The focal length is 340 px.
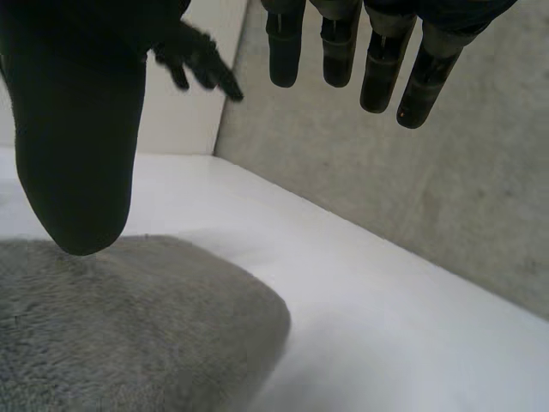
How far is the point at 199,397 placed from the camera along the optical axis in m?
0.23

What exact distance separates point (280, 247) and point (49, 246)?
11.47 inches

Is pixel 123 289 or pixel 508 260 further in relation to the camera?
pixel 508 260

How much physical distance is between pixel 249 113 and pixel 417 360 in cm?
71.8

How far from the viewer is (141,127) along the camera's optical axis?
79.2 cm

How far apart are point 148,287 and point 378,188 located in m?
0.52

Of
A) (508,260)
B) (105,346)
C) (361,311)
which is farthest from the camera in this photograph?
(508,260)

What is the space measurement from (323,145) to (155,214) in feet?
1.37

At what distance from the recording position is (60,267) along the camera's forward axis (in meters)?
0.31

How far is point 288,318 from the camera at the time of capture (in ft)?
1.13

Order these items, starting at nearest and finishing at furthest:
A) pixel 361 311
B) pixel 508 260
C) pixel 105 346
pixel 105 346
pixel 361 311
pixel 508 260

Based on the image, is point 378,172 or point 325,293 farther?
point 378,172

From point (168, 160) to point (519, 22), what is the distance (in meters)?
0.72

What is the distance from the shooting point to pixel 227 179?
2.574 ft

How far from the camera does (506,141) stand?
55.1cm

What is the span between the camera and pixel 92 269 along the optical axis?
0.31m

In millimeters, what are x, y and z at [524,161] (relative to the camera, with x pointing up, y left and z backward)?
(67, -408, -539)

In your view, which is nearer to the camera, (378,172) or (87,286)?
(87,286)

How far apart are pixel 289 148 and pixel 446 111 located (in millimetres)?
352

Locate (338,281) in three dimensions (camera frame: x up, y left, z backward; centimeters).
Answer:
(-10.6, -9.0, -45.5)

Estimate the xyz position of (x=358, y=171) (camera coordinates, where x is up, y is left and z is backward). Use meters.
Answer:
(0.068, -0.185, -0.720)

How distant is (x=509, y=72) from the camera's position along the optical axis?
21.31 inches

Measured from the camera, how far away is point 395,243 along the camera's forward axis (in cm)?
68.0
